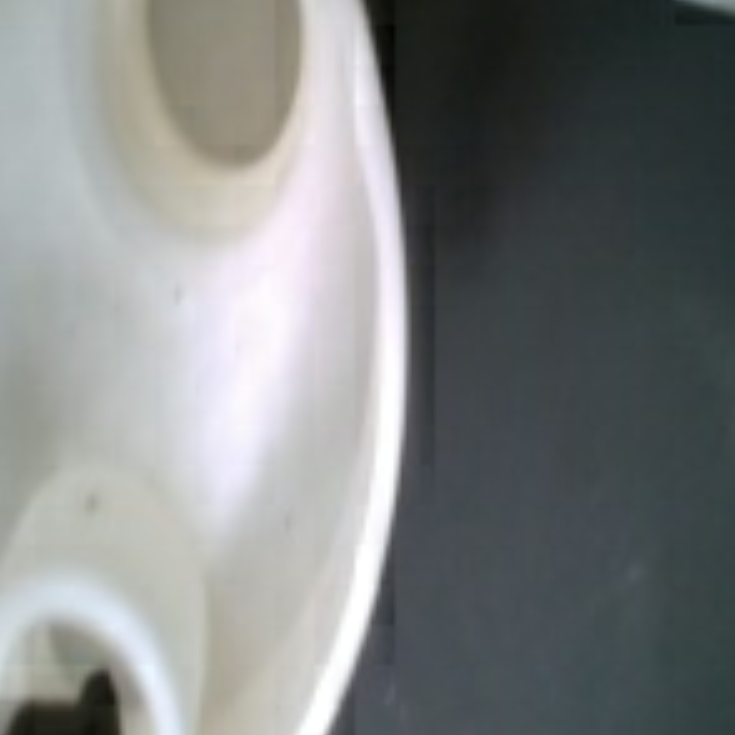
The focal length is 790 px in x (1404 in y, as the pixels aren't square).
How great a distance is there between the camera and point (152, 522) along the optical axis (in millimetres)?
120

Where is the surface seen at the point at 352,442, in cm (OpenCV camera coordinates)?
(-0.2, 0.6, 11.8)

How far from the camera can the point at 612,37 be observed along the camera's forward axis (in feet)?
0.412

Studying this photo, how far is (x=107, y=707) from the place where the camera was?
7.9 centimetres

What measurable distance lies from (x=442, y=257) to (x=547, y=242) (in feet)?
0.058

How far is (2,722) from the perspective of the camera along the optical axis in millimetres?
77

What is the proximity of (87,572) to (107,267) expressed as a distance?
0.027m

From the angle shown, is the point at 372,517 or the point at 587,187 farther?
the point at 587,187

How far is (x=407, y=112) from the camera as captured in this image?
12.7 cm

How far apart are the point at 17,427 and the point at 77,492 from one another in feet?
0.040

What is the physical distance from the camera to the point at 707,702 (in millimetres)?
146

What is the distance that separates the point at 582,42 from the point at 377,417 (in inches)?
2.04

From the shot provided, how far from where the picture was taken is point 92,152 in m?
0.114

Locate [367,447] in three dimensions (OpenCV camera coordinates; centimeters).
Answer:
(0.0, 0.6, 10.9)

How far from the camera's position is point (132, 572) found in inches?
4.37

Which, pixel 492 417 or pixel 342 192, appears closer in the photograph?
pixel 342 192

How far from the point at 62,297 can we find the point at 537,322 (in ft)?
0.247

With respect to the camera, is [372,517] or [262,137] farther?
[262,137]

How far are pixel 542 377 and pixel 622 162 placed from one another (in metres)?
0.024

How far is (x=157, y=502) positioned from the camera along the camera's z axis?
0.122 meters

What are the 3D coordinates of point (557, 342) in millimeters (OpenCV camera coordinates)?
(33, -2, 134)
